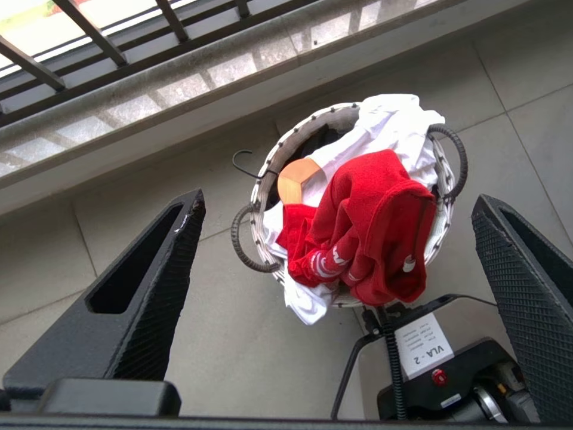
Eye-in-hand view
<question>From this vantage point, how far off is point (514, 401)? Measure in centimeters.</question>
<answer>82.9</answer>
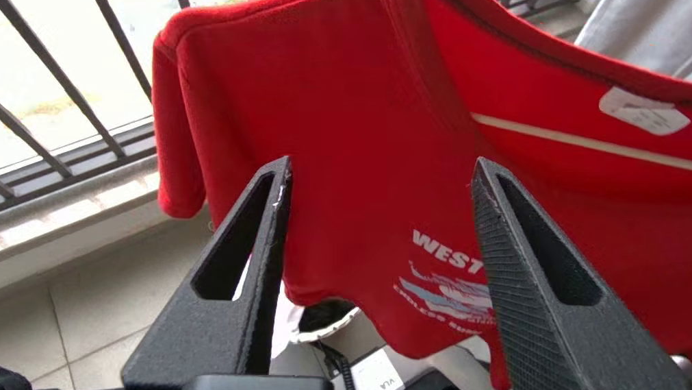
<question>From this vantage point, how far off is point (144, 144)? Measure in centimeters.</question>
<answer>114.6</answer>
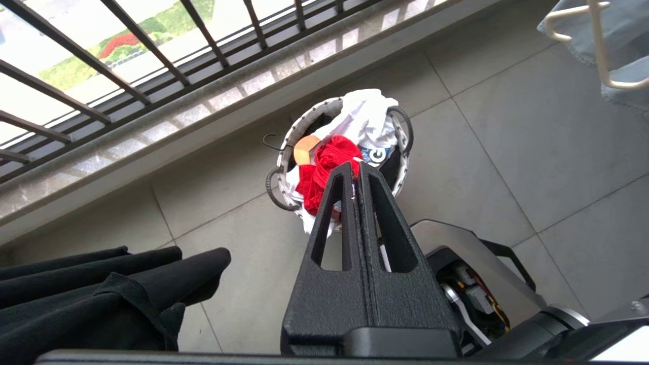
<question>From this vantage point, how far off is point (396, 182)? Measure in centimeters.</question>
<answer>93.0</answer>
